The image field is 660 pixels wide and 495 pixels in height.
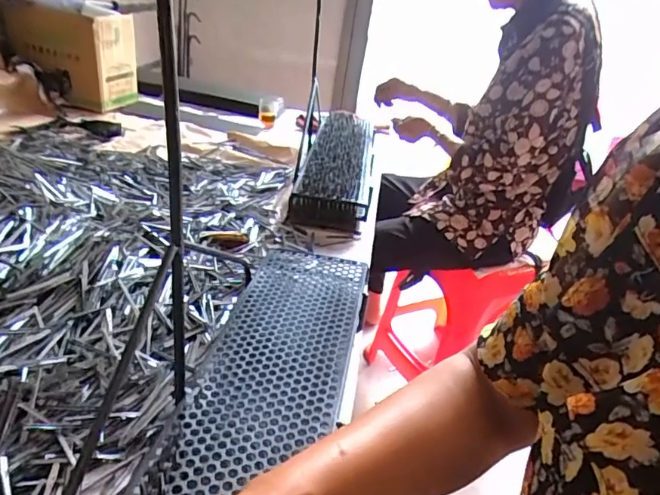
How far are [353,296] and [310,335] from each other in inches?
4.18

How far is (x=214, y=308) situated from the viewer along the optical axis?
2.193 feet

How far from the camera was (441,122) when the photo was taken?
147.7 cm

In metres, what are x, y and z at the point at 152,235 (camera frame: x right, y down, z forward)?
(-0.271, -0.019, 0.756)

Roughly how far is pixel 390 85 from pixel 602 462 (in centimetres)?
131.8

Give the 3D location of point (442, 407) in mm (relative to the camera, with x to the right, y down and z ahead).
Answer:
(83, 118, 365)

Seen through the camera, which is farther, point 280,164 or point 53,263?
point 280,164

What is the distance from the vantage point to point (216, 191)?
1010 mm

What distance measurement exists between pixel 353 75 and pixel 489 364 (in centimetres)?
262.2

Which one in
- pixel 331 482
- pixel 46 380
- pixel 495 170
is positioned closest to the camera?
pixel 331 482

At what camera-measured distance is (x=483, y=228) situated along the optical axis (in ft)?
3.780

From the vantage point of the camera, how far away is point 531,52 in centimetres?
97.9

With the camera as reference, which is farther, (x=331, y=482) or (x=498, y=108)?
(x=498, y=108)

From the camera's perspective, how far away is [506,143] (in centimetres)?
103.6

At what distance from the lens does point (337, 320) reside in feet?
1.902

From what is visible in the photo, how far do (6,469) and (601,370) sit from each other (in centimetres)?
46.0

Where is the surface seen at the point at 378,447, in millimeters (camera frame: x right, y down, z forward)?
(32, 130, 320)

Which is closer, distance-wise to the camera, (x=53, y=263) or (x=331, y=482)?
(x=331, y=482)

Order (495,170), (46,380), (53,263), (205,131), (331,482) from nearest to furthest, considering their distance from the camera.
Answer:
1. (331,482)
2. (46,380)
3. (53,263)
4. (495,170)
5. (205,131)

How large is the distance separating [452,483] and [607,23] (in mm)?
1027

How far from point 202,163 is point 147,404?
0.769 m

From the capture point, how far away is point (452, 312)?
50.86 inches

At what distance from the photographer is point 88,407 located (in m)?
0.476
